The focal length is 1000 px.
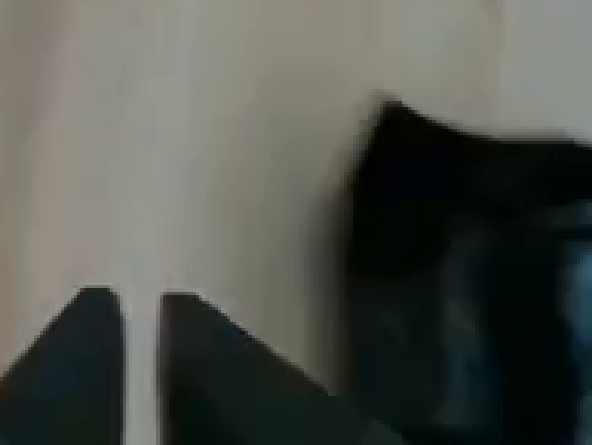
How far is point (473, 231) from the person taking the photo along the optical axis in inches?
10.06

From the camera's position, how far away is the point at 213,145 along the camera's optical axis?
9.20 inches

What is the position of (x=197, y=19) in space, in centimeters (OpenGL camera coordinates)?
(-2.3, 4.7, -23.3)

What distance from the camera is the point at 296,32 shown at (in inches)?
9.76

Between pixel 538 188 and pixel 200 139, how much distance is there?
0.268ft

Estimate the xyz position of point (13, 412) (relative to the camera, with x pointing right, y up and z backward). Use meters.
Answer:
(-0.021, -0.014, -0.072)

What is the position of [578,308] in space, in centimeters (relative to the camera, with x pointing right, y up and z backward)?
(6.5, -2.0, -25.9)

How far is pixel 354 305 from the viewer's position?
249 millimetres

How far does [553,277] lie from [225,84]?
3.61 inches

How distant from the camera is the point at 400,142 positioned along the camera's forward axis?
10.26 inches

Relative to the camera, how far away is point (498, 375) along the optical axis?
0.254 meters

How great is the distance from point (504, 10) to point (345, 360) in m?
0.109

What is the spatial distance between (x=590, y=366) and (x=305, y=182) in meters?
0.079

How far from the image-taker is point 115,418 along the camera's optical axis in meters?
0.075

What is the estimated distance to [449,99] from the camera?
0.274 m

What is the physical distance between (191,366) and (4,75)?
0.136m

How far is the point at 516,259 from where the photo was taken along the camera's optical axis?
258 mm
